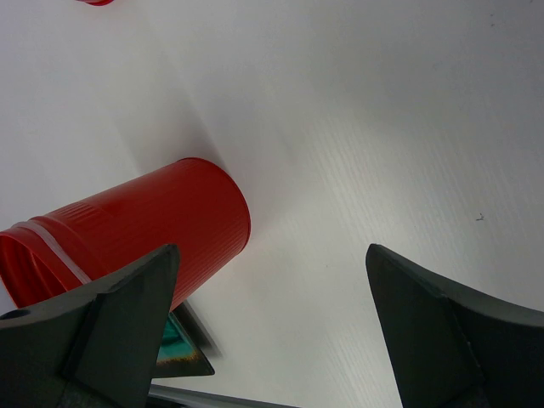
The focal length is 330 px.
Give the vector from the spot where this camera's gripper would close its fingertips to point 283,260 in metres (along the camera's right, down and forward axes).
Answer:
(0.009, 0.027, 0.144)

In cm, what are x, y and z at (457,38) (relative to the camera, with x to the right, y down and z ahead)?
(9.4, -8.7, 16.9)

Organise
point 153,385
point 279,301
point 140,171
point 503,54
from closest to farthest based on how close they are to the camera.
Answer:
point 503,54, point 279,301, point 140,171, point 153,385

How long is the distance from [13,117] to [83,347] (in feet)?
1.626

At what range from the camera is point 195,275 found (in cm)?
24.4

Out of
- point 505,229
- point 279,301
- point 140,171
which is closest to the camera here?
point 505,229

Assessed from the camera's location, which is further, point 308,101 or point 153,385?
point 153,385

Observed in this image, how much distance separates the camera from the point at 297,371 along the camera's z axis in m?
0.348

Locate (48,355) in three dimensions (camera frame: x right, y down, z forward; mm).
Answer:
(-44, 29, 64)

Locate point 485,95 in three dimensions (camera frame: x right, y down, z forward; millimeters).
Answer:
(111, -59, 173)

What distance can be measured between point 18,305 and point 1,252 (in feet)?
0.145

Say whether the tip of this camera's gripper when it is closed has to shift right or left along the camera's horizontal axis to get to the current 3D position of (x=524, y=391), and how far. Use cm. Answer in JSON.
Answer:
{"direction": "right", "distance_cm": 4.7}

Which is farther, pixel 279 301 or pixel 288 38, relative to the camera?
pixel 279 301

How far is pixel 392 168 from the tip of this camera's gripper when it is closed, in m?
0.109

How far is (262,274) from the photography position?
12.38 inches

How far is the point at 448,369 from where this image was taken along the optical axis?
80 mm

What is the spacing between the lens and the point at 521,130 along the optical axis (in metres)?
0.171

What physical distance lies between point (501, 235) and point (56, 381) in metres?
0.222

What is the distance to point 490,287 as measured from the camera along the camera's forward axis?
212mm

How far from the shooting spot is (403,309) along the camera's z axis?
4.23 inches

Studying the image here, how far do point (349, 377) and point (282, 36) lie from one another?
0.295 m

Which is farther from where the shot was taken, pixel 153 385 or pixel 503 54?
pixel 153 385

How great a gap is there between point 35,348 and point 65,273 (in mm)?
131

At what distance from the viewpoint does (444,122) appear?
0.188 metres

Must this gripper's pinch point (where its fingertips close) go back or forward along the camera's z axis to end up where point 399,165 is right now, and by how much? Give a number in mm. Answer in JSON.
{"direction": "forward", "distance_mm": 61}

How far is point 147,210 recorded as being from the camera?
22.5 centimetres

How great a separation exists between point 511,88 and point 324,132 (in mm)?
105
